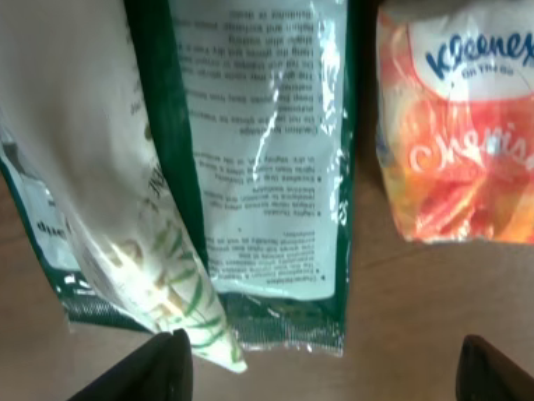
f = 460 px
Give the two-axis move, ignoring depth, that centers the gripper on the white pouch at (x=120, y=224). Roughly 5.0 cm left and 1.4 cm up.
sideways and vertical correction to aim the gripper at the orange Kleenex pack at (x=482, y=120)? 4.7 cm right and 3.7 cm up to line up with the orange Kleenex pack at (x=482, y=120).
From the wrist camera view, how far is the dark green packet at (x=274, y=126) from the fingertips? Around 7.8 cm to the dark green packet at (x=274, y=126).
